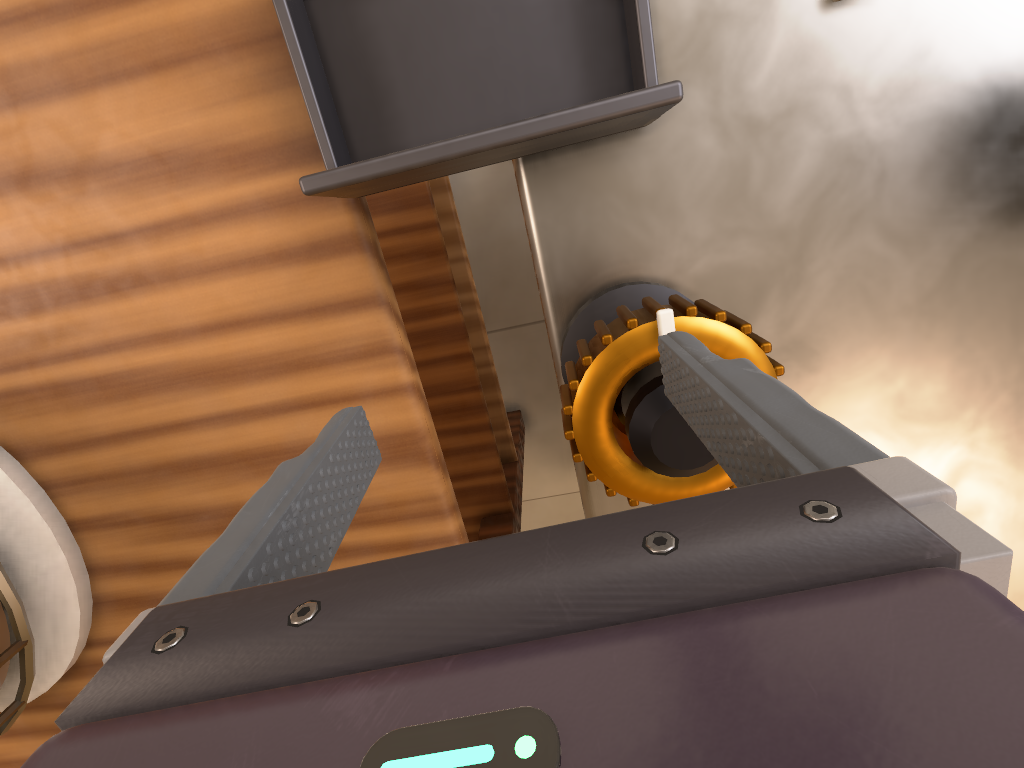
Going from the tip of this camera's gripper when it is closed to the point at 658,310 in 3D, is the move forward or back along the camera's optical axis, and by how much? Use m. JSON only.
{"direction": "forward", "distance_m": 0.058}

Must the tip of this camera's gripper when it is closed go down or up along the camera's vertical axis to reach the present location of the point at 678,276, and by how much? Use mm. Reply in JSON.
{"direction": "up", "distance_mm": 81}

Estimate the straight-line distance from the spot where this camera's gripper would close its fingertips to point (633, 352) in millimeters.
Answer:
88

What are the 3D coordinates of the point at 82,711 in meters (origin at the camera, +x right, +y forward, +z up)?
(-0.055, 0.063, -0.042)

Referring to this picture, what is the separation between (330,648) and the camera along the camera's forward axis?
0.206 feet

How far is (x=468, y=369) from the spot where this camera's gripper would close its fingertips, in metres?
0.604

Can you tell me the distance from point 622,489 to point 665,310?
0.334ft

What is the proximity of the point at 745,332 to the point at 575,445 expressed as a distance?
10.6cm

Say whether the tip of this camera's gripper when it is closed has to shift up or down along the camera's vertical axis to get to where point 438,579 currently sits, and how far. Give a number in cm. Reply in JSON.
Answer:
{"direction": "down", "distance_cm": 2.1}

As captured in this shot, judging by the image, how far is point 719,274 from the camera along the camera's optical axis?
34.5 centimetres

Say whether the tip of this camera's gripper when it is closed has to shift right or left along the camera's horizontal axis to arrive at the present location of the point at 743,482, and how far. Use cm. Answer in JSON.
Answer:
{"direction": "right", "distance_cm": 5.6}

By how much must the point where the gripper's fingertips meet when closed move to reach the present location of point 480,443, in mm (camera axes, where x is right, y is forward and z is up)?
(-53, 642, -93)

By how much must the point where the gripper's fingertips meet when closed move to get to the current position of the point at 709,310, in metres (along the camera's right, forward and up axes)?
(0.100, 0.066, 0.043)

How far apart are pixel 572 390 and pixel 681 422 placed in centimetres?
6.4

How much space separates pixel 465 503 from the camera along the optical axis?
869 millimetres

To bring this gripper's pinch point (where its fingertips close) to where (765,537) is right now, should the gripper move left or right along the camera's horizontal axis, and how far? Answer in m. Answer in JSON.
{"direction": "right", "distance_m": 0.031}

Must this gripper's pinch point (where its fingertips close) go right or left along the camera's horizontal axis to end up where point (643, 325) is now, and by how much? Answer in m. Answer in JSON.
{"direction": "right", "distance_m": 0.065}

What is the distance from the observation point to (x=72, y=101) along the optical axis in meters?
0.331

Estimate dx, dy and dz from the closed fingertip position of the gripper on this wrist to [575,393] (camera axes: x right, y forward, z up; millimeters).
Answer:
(33, 77, 1)

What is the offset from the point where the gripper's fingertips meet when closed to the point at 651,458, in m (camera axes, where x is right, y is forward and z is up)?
(0.069, 0.061, -0.031)
